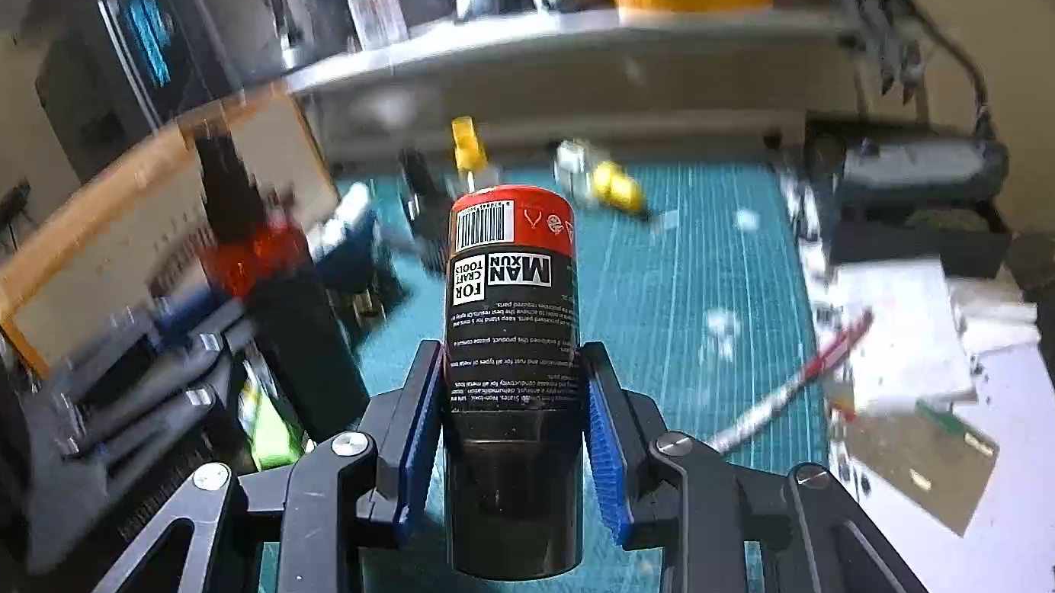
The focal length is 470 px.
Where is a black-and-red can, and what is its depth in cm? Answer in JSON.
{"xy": [514, 418], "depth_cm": 9.3}
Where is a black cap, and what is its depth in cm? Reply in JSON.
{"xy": [235, 205], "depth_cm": 14.5}
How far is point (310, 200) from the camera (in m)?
0.438
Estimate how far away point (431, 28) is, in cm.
48.9
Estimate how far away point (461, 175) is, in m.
0.392
